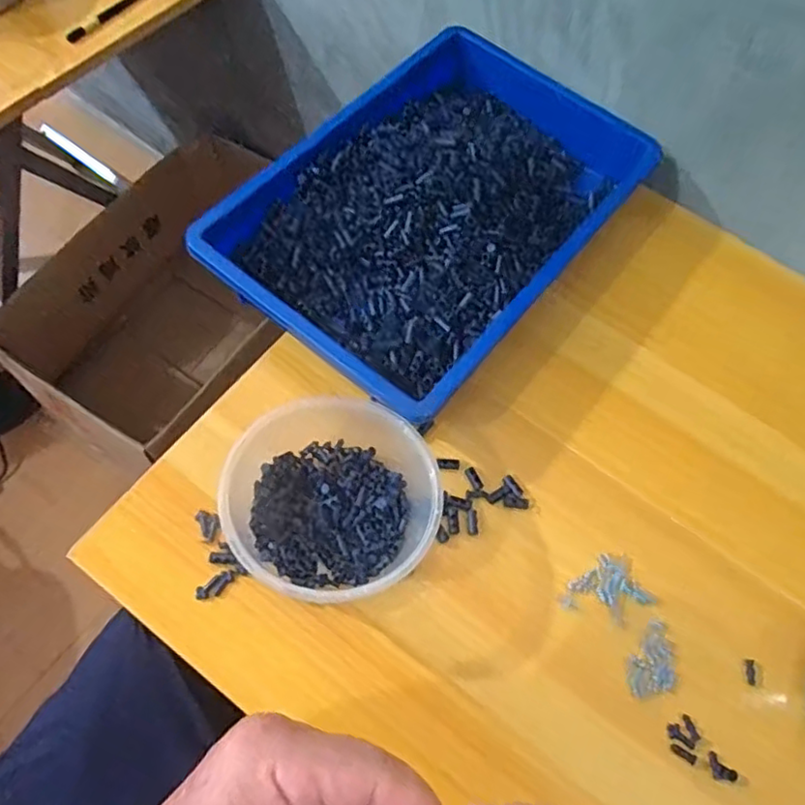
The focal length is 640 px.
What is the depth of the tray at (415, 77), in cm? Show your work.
Edges: (535, 70), (295, 338)
Actual size ≈ 31.9 cm
Size in pixels = √((535 − 295)² + (338 − 70)²) = 360 px
Distance = focal length × actual size ÷ size in pixels = 640 × 31.9 ÷ 360 = 56.7 cm
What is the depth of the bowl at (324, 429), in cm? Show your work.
Edges: (217, 500), (442, 500)
Actual size ≈ 15.8 cm
Size in pixels = 442 − 217 = 225 px
Distance = focal length × actual size ÷ size in pixels = 640 × 15.8 ÷ 225 = 44.9 cm
